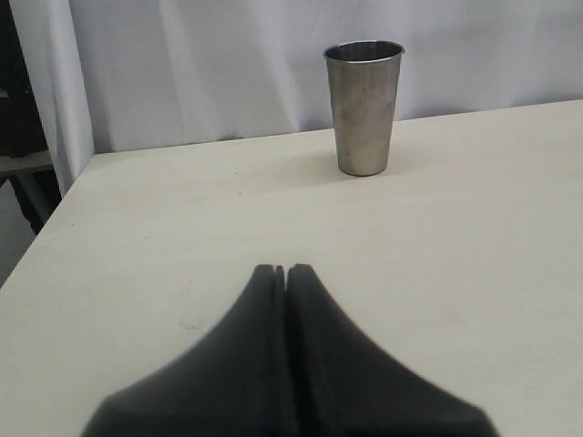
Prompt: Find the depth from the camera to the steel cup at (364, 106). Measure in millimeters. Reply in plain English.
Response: Along the camera's viewing axis, the steel cup at (364, 106) is 495 mm out.

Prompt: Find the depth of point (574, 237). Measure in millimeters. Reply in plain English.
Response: Along the camera's viewing axis, point (574, 237) is 413 mm out.

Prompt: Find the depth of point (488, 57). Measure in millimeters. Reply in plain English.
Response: Along the camera's viewing axis, point (488, 57) is 650 mm out.

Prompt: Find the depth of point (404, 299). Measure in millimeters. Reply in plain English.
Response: Along the camera's viewing axis, point (404, 299) is 369 mm out.

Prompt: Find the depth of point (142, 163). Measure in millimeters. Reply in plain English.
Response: Along the camera's viewing axis, point (142, 163) is 647 mm out.

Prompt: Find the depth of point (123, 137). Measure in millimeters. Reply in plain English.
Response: Along the camera's viewing axis, point (123, 137) is 678 mm out.

